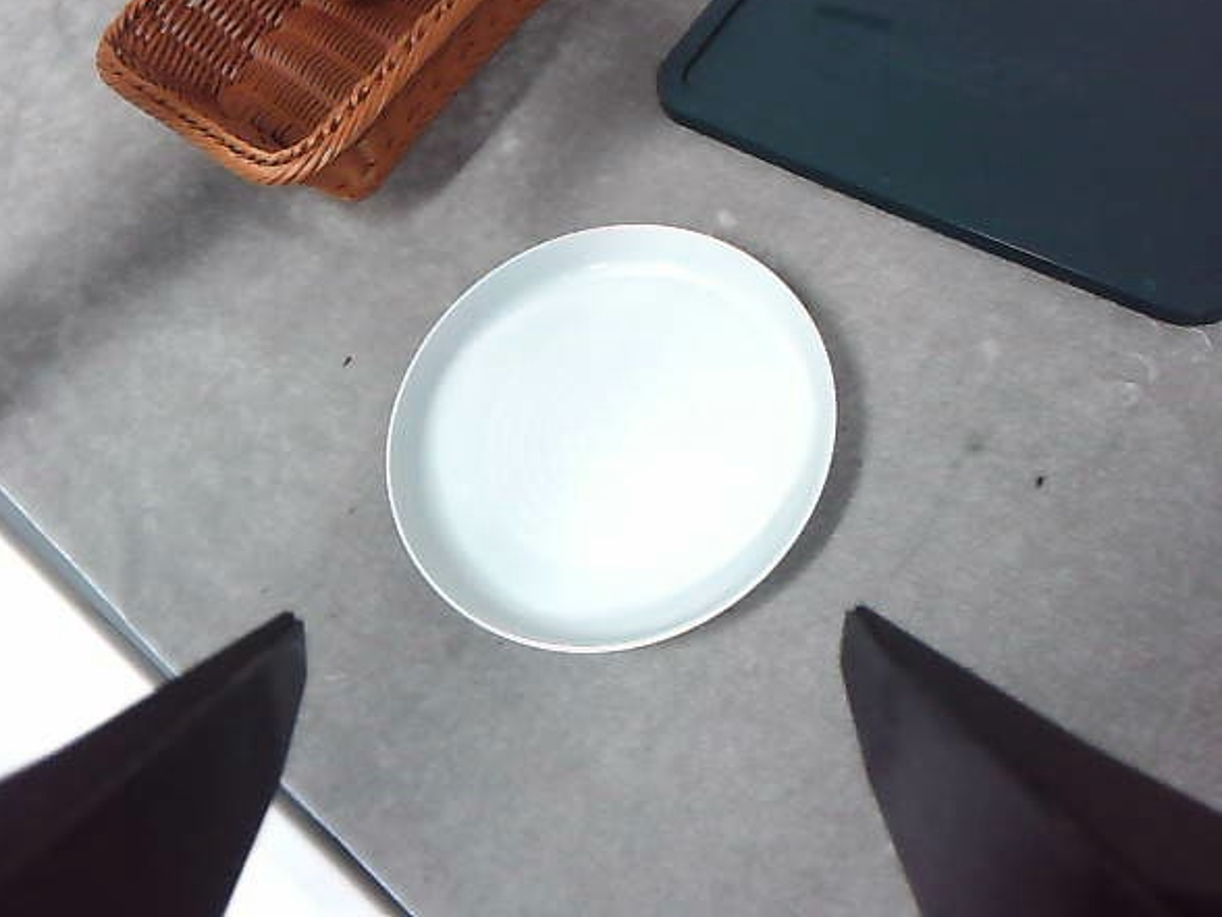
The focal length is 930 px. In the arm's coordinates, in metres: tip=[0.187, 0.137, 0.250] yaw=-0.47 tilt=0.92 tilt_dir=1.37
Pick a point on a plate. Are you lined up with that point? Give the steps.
Plate: pixel (612, 435)
Spot straight below the gripper: (791, 824)
Error right in the image: about -0.057 m
Error up in the image: about 0.147 m
Image right, in the arm's axes = (cos(yaw), sin(yaw)) = (cos(-0.47), sin(-0.47)) = (0.892, -0.453)
Image up, in the arm's axes = (-sin(yaw), cos(yaw)) = (0.453, 0.892)
Move = error right * image right + error up * image up = -0.057 * (0.892, -0.453) + 0.147 * (0.453, 0.892) = (0.016, 0.157) m
Goal = tip + move = (0.187, 0.137) + (0.016, 0.157) = (0.203, 0.294) m
Length of the move = sqrt(0.016^2 + 0.157^2) = 0.158 m
Lined up (within 0.02 m)? 0.158 >= 0.02, so no
